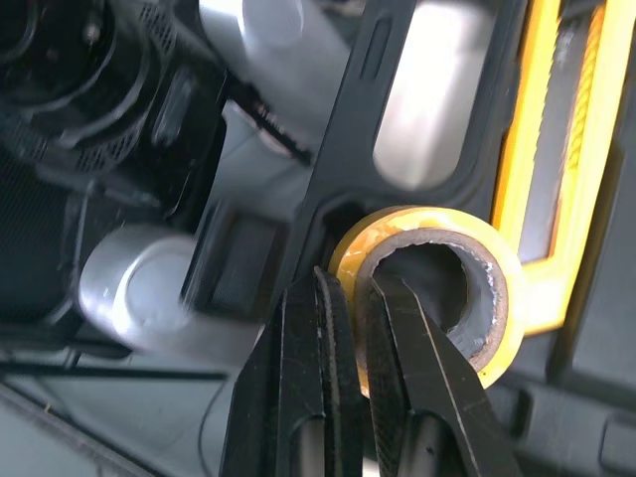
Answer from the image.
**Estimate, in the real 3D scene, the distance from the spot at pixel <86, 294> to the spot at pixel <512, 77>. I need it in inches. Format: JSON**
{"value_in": 10}

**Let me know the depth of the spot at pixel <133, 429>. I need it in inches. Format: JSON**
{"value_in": 32}

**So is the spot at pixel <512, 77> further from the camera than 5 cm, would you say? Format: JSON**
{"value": true}

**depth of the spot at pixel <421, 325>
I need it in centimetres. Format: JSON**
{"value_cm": 7}

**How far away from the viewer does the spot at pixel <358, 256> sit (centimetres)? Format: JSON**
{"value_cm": 9}

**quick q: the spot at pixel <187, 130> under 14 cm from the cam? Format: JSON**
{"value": false}

